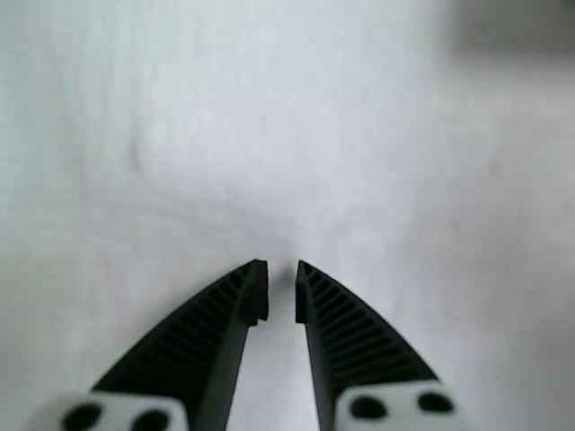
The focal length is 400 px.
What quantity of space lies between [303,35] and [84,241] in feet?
0.359

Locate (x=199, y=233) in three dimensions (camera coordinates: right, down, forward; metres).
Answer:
(-0.033, 0.007, 0.151)

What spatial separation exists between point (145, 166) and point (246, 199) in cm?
3.9

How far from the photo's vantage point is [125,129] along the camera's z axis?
147mm

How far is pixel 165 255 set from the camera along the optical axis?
0.151 meters

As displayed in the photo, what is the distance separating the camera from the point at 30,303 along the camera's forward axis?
151 mm

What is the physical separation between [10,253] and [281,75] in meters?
0.119

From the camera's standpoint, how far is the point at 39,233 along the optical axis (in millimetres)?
149

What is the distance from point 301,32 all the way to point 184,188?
7.0 cm

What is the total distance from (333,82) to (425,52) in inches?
1.42

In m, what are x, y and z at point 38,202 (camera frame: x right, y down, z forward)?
(-0.091, -0.004, 0.148)

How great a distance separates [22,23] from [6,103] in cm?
2.9

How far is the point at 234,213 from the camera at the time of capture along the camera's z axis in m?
0.152

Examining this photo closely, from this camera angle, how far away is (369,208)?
0.156 meters

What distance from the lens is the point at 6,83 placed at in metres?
0.144

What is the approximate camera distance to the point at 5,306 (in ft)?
0.494

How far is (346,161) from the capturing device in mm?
152

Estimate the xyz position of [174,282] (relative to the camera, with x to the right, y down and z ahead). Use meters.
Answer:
(-0.043, 0.025, 0.153)
